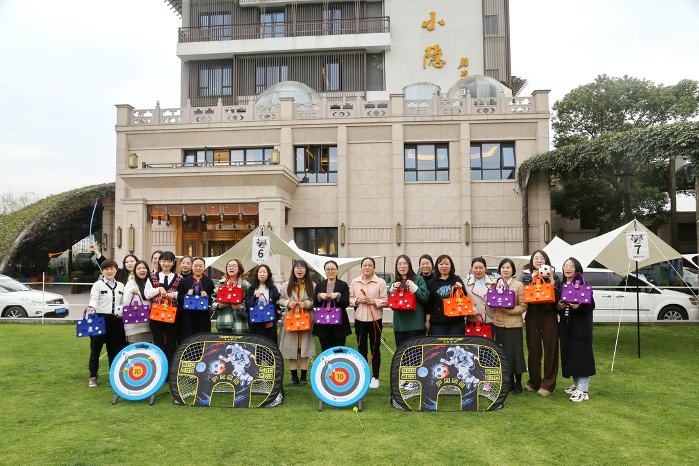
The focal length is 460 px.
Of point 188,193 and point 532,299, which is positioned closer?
point 532,299

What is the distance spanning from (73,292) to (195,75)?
16.5 metres

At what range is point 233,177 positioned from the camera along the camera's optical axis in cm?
1988

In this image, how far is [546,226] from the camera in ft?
70.5

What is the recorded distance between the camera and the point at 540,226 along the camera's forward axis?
2169cm

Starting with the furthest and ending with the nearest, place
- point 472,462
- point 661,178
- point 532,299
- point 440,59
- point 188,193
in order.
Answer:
point 440,59 → point 661,178 → point 188,193 → point 532,299 → point 472,462

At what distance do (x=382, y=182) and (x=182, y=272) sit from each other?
646 inches

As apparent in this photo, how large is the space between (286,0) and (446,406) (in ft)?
107

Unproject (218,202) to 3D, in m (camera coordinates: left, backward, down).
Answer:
(5.70, -20.20, -1.34)

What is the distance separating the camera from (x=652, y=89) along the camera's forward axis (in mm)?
26047

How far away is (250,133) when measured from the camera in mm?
22812

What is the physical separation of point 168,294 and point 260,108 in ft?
60.0

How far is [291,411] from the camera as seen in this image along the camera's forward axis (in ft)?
18.1

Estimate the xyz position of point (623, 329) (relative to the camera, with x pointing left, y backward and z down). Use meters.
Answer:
(-7.36, -12.46, 2.60)

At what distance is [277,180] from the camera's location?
65.9 feet

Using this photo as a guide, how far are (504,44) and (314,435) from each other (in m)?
32.2

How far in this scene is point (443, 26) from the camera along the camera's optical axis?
30891 mm

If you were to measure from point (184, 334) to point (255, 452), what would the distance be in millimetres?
2756

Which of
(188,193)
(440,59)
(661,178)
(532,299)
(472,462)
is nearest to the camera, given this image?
(472,462)

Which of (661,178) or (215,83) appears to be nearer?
(661,178)

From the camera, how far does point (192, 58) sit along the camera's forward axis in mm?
32094

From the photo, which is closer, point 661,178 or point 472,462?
point 472,462

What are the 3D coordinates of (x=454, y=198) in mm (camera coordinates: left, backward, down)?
(-4996, -22188, -1655)
